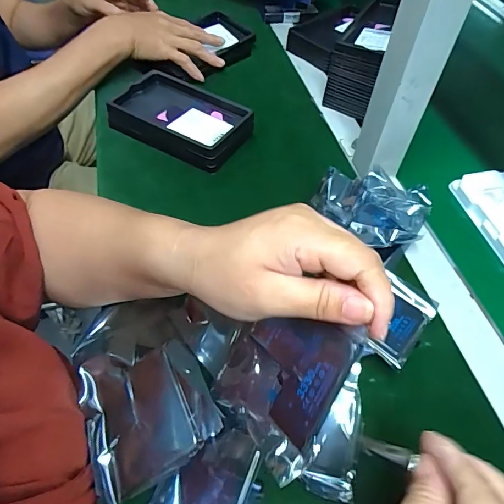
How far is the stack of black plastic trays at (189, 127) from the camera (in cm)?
49.0
